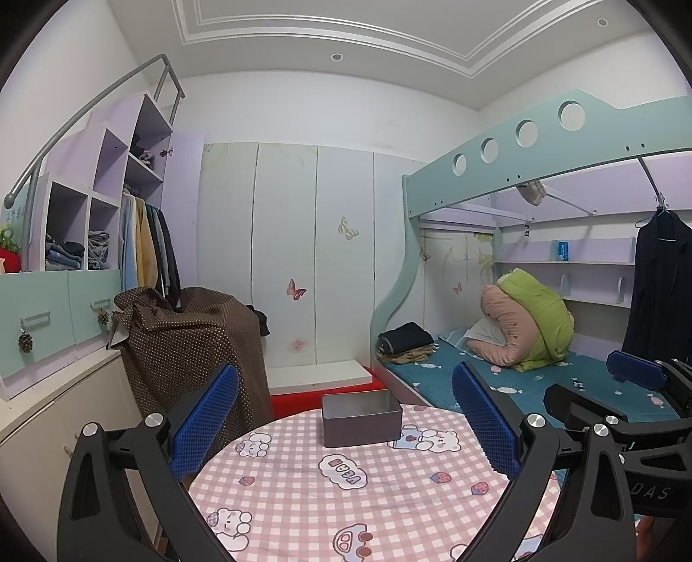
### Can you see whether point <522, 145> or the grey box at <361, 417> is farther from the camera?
point <522, 145>

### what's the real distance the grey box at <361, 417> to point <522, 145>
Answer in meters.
1.16 m

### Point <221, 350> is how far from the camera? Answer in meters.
0.83 m

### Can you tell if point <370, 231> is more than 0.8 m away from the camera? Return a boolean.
true

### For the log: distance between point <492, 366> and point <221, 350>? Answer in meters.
1.45 m

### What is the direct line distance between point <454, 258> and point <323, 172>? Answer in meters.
1.19 m

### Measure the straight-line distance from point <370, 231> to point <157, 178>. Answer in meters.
1.46 m

